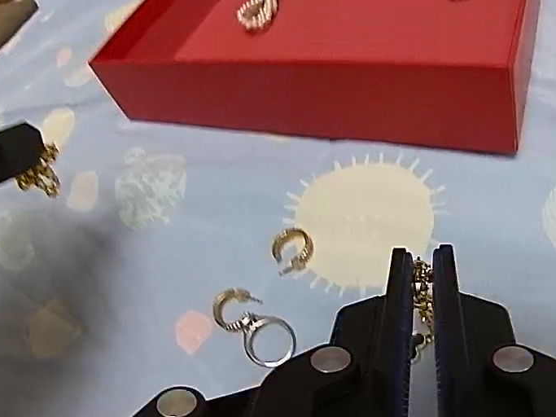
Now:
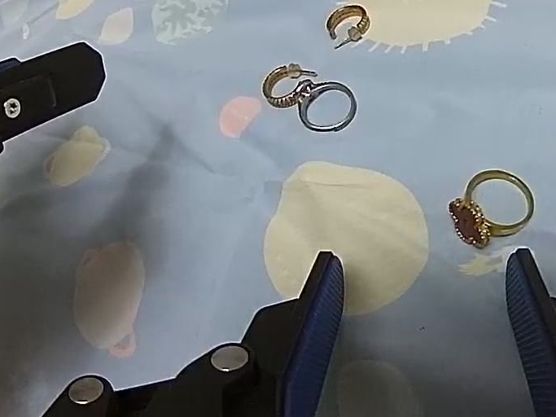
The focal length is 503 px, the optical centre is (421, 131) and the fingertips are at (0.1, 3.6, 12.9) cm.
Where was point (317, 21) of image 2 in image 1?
[263, 240]
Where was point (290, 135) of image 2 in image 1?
[236, 364]
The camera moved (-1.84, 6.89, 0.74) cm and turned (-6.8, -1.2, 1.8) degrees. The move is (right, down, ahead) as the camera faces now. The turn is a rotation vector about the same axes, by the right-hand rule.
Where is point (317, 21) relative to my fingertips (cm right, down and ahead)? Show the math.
Same point in image 1: (263, 240)
Lens distortion: small
Corrected for the turn = (263, 240) rotated by (6.8, 1.2, -1.8) degrees = (280, 183)
Disparity in y = 183 - 21 = 162 px
Pixels from centre = 183 - 131 = 52 px
Depth = (focal length * move down - pixels from centre * move ahead) / disparity = (503 * 6.89 - 52 * 0.74) / 162 = (3465.67 - 38.48) / 162 = 3427.19 / 162 = 21.2 cm
Right of the camera: about -4.5 cm
Down from the camera: about -4.8 cm
From the fingertips = (right, down, depth) - fingertips = (-4.5, -4.8, 21.2) - (0.1, 3.6, 12.9) = (-4.6, -8.4, 8.3) cm
Between the fingers? no
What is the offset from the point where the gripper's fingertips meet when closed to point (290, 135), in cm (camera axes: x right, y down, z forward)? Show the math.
Same point in image 1: (236, 364)
Lens distortion: too large to triangulate
Depth: about 17.1 cm
Right of the camera: about -4.6 cm
Down from the camera: about 0.1 cm
From the fingertips = (right, down, depth) - fingertips = (-4.6, 0.1, 17.1) - (0.1, 3.6, 12.9) = (-4.7, -3.5, 4.2) cm
Between the fingers? no
